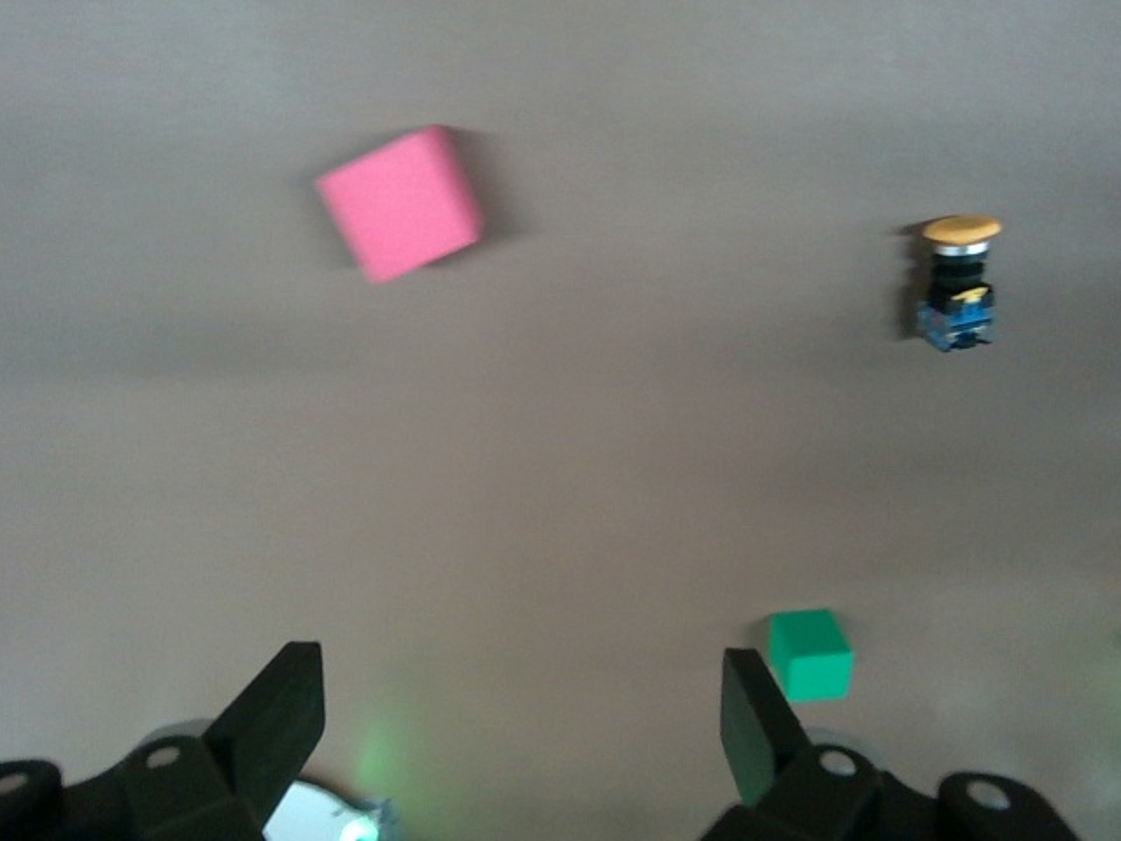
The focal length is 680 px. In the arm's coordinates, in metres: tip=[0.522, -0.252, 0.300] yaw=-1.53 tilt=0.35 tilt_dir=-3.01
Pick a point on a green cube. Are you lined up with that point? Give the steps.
Green cube: pixel (811, 656)
Where the gripper would land: (531, 322)
Gap right in the image ≈ 0.208 m
Gap up in the image ≈ -0.261 m
Image right, in the arm's axes = (cos(yaw), sin(yaw)) = (cos(-1.53), sin(-1.53)) = (0.041, -0.999)
Image up, in the arm's axes = (-sin(yaw), cos(yaw)) = (0.999, 0.041)
Move = gap right * image right + gap up * image up = 0.208 * (0.041, -0.999) + (-0.261) * (0.999, 0.041) = (-0.252, -0.218) m
New position = tip + move = (0.522, -0.252) + (-0.252, -0.218) = (0.270, -0.470) m
Length of the move = sqrt((-0.252)^2 + (-0.218)^2) = 0.333 m
Lined up (within 0.02 m)? 0.333 >= 0.02, so no
